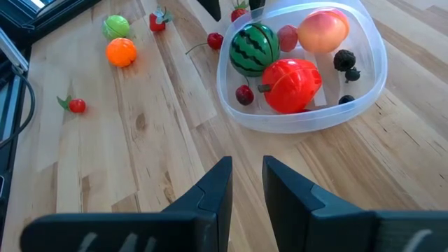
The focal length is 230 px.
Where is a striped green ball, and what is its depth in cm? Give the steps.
Location: (251, 47)
Edges: (235, 67), (272, 30)
Apparent size = √((272 − 235)² + (67 − 30)²) = 52 px
Real size ≈ 6.2 cm
Depth = focal length × real size ÷ apparent size = 230 × 6.2 ÷ 52 = 27.4 cm
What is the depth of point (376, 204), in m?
0.206
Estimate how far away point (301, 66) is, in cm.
24.7
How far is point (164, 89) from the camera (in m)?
0.361
